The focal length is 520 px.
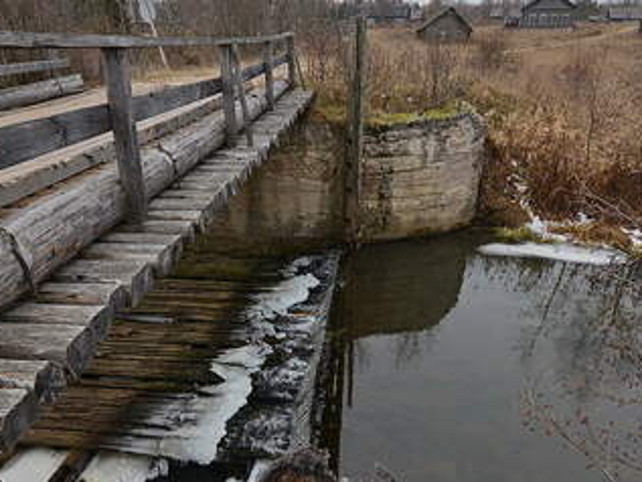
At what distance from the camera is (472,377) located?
7279 millimetres

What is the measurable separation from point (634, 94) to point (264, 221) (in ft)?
37.0

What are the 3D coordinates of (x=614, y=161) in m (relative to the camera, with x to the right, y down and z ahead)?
(7.12, -1.85, 13.21)

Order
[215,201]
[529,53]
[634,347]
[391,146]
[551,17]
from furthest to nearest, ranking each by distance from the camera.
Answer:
1. [551,17]
2. [529,53]
3. [391,146]
4. [634,347]
5. [215,201]

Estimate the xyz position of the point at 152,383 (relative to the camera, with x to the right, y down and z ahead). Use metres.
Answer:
(-1.69, 1.45, 5.06)

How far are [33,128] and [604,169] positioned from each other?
44.2ft

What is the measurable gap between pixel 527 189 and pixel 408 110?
12.2 feet

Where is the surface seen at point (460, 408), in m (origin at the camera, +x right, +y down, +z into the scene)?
(1.80, 2.17, 6.55)

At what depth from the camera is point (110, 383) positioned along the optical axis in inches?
197

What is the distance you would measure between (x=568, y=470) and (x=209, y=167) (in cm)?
499

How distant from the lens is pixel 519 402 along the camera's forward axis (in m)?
6.69

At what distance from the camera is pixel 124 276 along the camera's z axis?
2577 millimetres

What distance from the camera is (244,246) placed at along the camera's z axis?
10.9 metres

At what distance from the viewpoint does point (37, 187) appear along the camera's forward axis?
3.60m

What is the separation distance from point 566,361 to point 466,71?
13481 millimetres

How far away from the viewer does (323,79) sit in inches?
539

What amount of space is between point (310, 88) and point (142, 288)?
10.7 meters

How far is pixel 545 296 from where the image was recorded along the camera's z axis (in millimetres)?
10024

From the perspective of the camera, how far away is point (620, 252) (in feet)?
38.2

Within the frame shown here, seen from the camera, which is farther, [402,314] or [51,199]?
[402,314]

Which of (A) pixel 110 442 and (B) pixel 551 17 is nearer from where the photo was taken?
(A) pixel 110 442

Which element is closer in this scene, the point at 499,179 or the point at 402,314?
the point at 402,314

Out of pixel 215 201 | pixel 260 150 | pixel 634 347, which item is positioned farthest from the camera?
pixel 634 347
